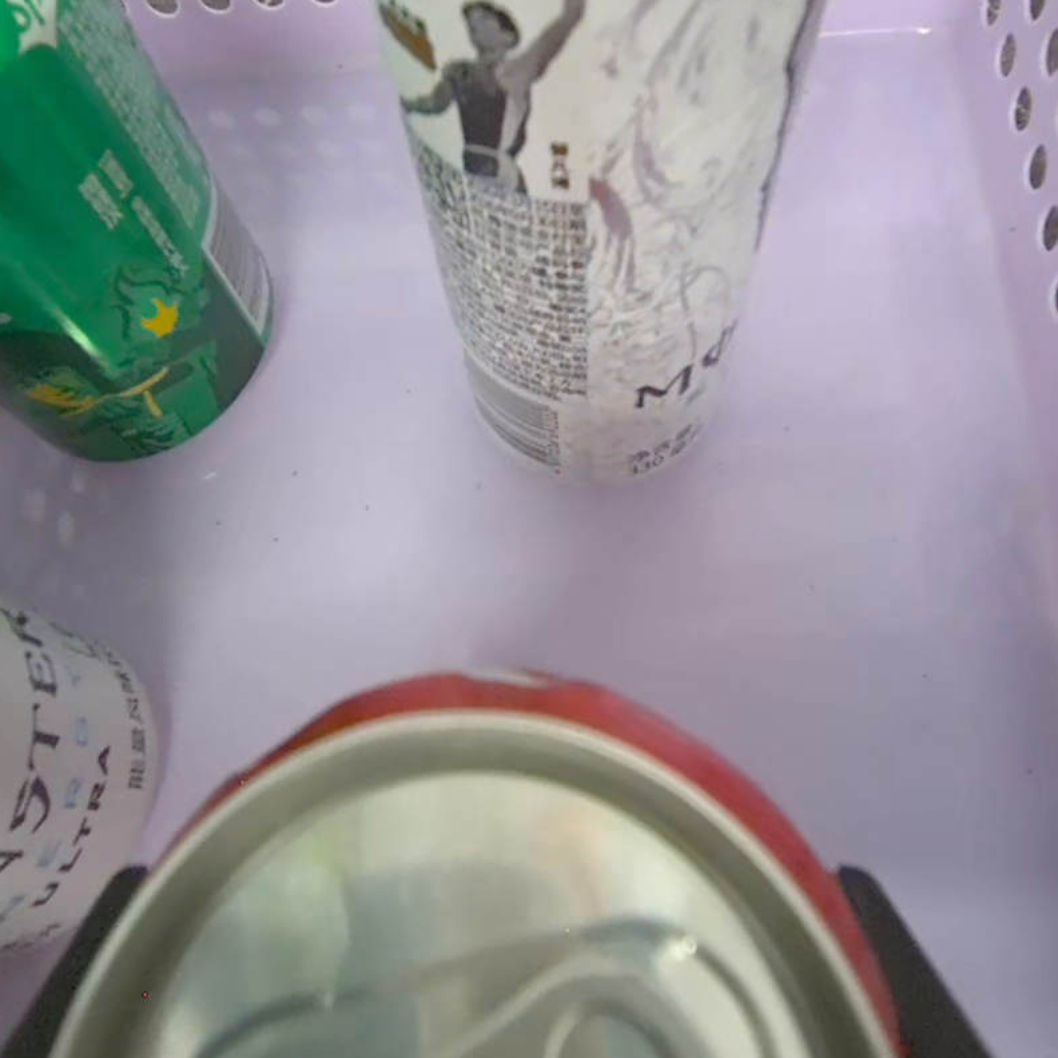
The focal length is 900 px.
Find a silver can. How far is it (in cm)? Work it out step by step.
Location: (494, 951)
Opposite edges: (112, 935), (859, 935)
Apparent size = 859 - 112 = 747 px
Real size ≈ 5.5 cm
Depth = focal length × real size / apparent size = 900 × 5.5 / 747 = 6.6 cm
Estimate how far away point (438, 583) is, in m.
0.195
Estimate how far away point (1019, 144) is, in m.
0.192
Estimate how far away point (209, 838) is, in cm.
6.9
